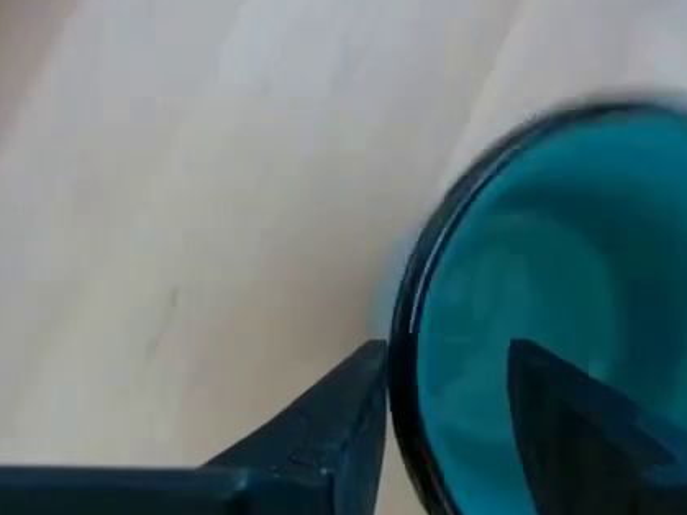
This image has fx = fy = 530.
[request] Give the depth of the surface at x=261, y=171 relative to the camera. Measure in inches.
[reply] 7.7in
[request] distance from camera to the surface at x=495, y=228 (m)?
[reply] 0.166m
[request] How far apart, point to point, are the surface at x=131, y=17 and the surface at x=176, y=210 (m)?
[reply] 0.069m
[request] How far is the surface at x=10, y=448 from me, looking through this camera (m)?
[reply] 0.185m
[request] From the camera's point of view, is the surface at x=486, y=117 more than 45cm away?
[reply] No
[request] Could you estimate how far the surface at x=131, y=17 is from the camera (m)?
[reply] 0.193m
